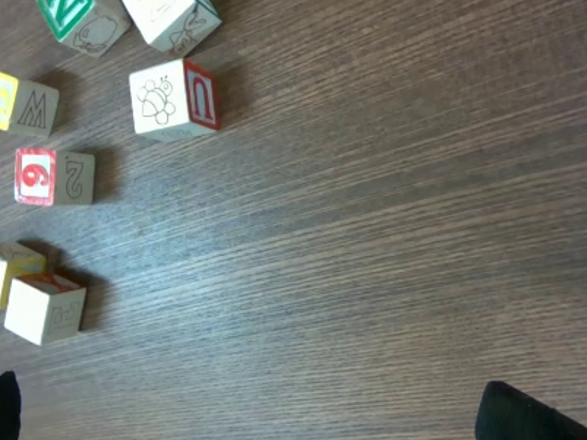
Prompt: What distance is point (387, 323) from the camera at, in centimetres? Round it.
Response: 22cm.

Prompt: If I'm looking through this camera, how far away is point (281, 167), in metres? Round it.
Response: 0.23m.

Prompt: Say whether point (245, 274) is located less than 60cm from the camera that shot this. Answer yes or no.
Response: Yes.

